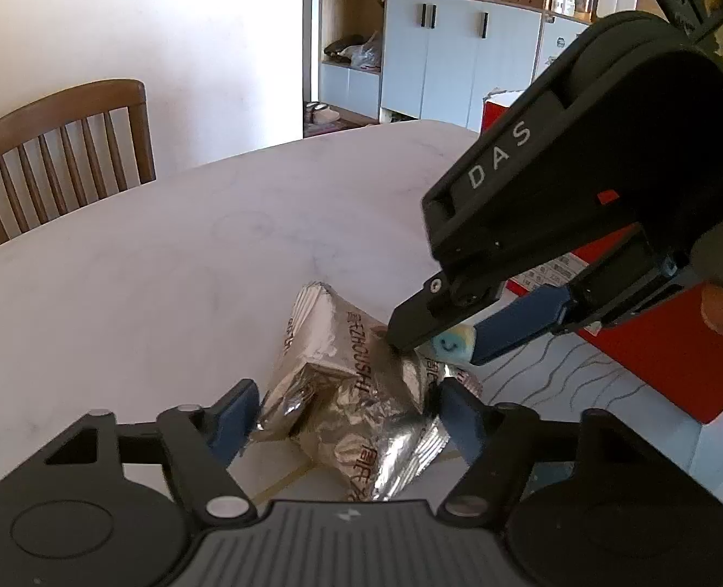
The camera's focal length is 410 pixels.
1. Order the white table at pixel (134, 280) and the wooden chair at pixel (53, 117) by distance to the camera: which is closest?
the white table
2. Does the crumpled silver foil packet at pixel (353, 400) or the wavy-line placemat at pixel (542, 389) sit farther from the camera?
the wavy-line placemat
3. From the camera's point of view, how much farther is the spot at pixel (146, 62) than the spot at pixel (447, 229)? A rough figure will do. Write numbers in words.
sixty-seven centimetres
4. the spot at pixel (436, 81) further from lens than the spot at pixel (22, 142)
(yes/no)
yes
5. Quick check: how far is the wavy-line placemat at pixel (542, 389) from the crumpled silver foil packet at pixel (353, 400)? A rough figure will do. Write numbers in words.
twelve centimetres
6. Of the spot at pixel (433, 208) and the spot at pixel (95, 83), which lies nearer to the camera?
the spot at pixel (433, 208)
